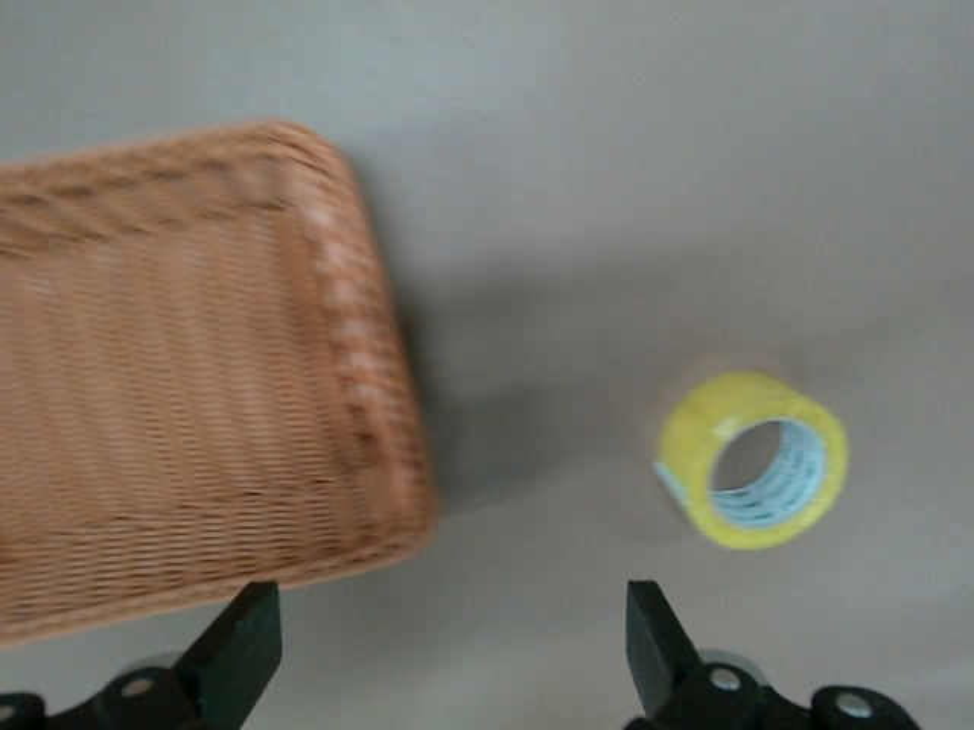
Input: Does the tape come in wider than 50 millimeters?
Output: Yes
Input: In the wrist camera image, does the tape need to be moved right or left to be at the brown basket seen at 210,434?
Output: left
